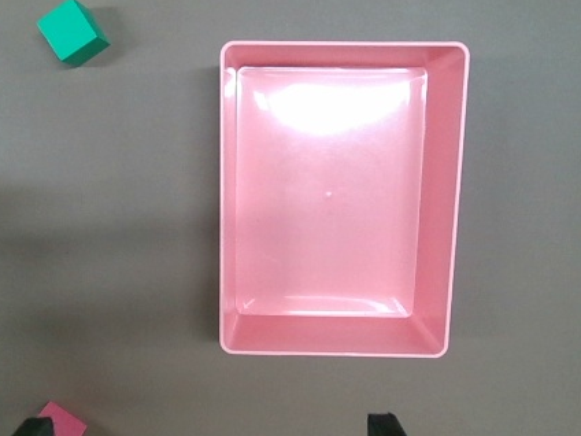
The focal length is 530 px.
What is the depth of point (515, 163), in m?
0.622
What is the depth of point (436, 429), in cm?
68.9
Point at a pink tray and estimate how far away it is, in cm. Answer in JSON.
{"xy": [343, 132], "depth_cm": 62.2}
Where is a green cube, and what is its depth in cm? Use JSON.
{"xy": [74, 36], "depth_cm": 56.8}
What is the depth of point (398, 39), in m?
0.602
